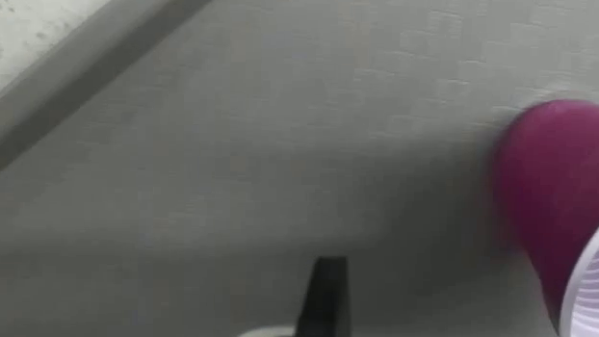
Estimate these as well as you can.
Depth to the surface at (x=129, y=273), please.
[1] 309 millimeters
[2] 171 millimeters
1

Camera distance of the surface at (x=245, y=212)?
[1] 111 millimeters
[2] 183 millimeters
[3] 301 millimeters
3

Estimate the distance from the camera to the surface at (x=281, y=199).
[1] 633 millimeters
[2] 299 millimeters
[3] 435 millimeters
2

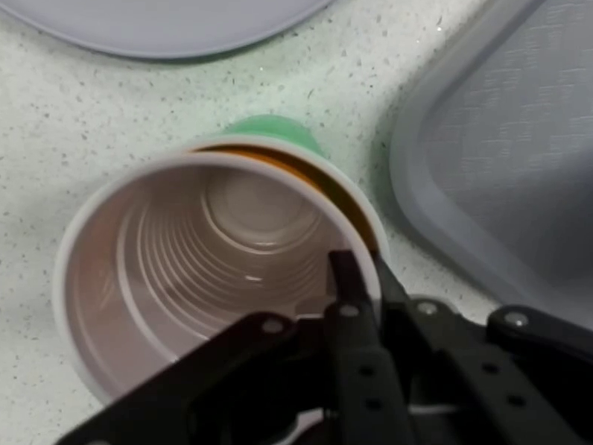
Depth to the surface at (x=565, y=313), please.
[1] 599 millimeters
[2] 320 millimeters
2

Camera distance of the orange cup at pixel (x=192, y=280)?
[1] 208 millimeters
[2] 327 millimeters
1

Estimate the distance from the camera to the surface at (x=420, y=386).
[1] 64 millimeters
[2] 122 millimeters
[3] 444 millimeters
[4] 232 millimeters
2

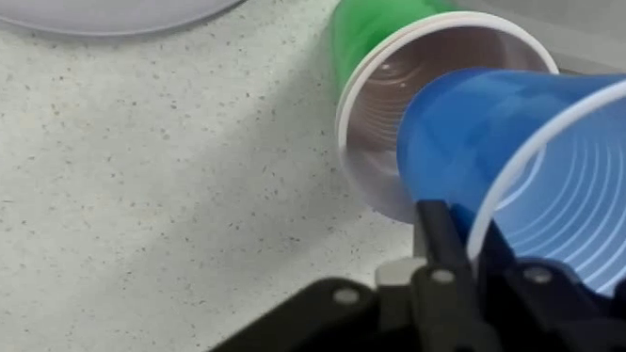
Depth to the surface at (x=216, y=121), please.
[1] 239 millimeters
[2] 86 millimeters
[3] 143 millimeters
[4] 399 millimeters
4

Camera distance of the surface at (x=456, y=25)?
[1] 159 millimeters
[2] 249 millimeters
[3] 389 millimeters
2

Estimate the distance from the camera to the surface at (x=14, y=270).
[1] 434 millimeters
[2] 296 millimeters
1

